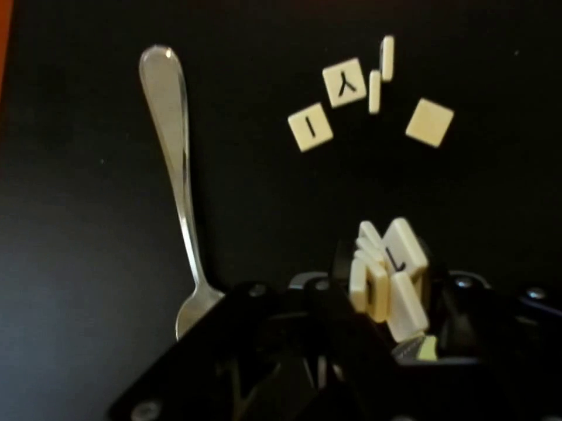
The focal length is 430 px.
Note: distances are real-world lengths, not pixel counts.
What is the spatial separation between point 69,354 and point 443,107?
27.2 cm

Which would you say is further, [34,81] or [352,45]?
[34,81]

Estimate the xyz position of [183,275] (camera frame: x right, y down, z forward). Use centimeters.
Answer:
(-5.8, 3.9, 25.9)

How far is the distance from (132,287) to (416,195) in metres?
0.176

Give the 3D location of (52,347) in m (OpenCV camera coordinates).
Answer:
(-0.147, 0.088, 0.284)

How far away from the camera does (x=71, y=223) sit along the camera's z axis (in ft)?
0.858

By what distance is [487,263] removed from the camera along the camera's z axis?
0.232 meters

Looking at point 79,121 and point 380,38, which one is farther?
point 79,121

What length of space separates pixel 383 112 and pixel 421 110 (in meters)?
0.019

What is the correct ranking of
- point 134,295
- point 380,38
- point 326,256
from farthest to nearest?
point 134,295, point 326,256, point 380,38

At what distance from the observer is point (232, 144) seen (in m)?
0.236

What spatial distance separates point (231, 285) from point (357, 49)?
5.86 inches

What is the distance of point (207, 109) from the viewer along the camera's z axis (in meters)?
0.234

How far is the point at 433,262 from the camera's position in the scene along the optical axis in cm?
15.1

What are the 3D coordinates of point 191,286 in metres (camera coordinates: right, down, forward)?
(-0.053, 0.046, 0.260)

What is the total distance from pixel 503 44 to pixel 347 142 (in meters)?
0.089

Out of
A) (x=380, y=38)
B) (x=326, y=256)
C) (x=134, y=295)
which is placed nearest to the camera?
(x=380, y=38)

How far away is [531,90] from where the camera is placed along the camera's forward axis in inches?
8.27

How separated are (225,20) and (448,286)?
17.0 cm

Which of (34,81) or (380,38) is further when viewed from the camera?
(34,81)

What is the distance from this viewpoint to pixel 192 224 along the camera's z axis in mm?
246

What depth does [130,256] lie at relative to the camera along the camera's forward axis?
0.261m

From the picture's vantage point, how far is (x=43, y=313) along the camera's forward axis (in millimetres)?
279
